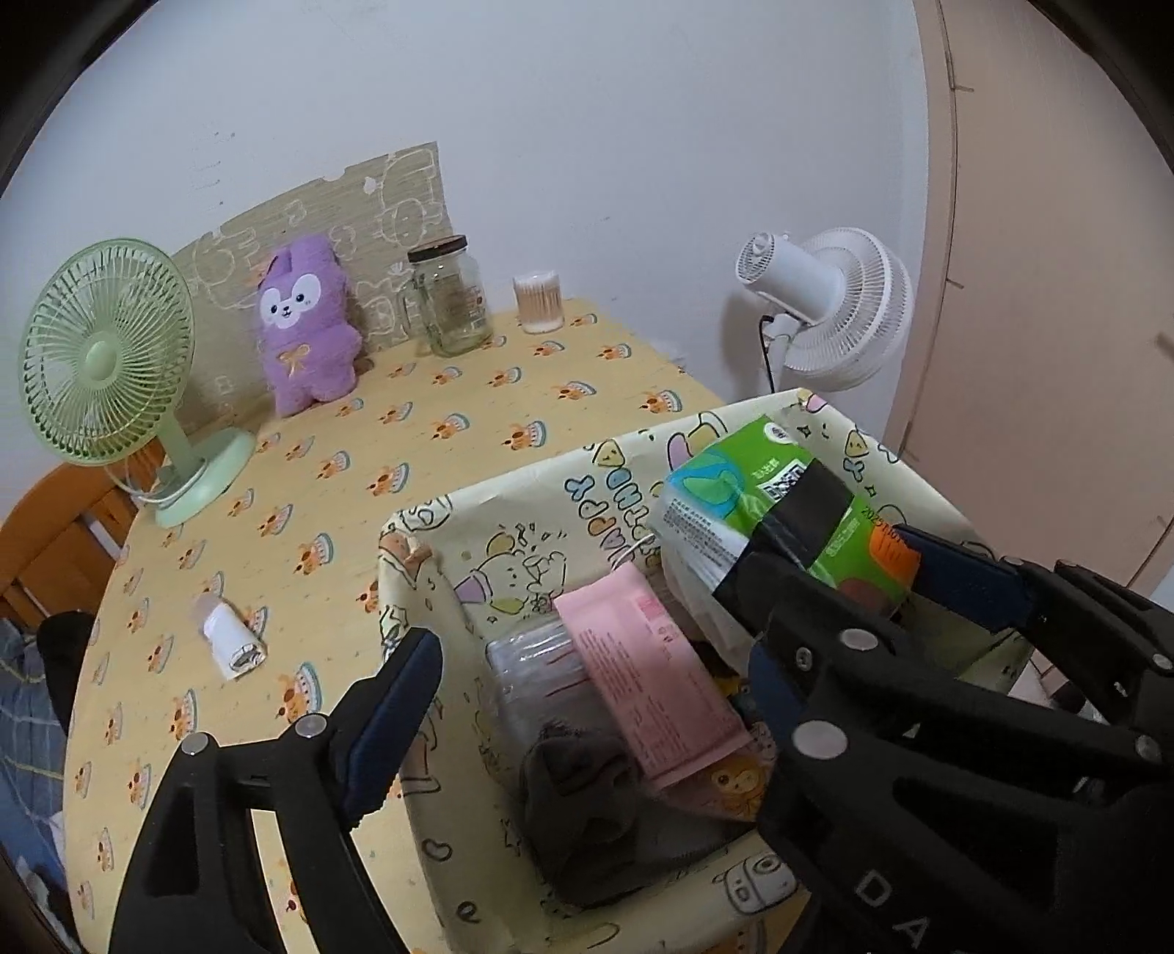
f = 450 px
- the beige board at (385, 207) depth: 0.446 m
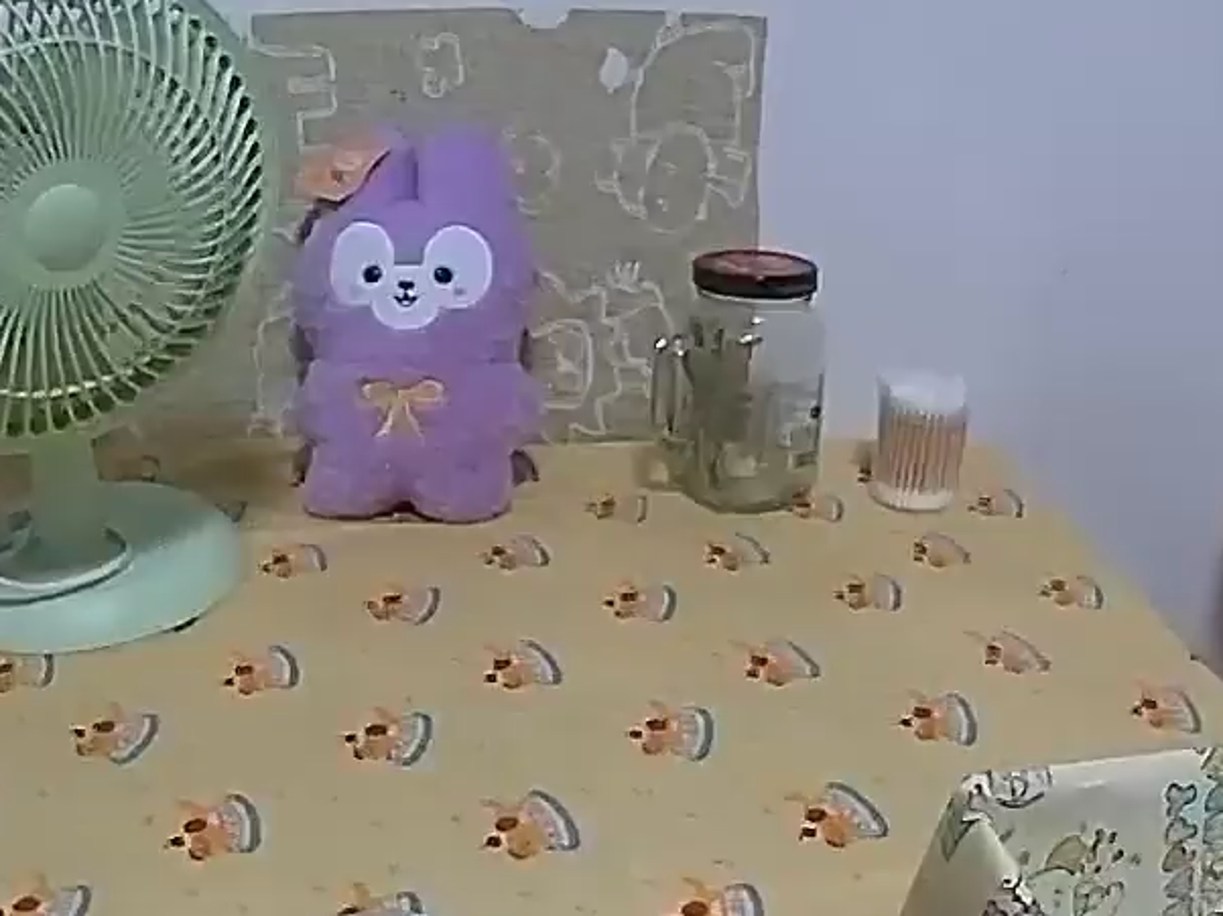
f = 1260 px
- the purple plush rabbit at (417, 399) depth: 0.679 m
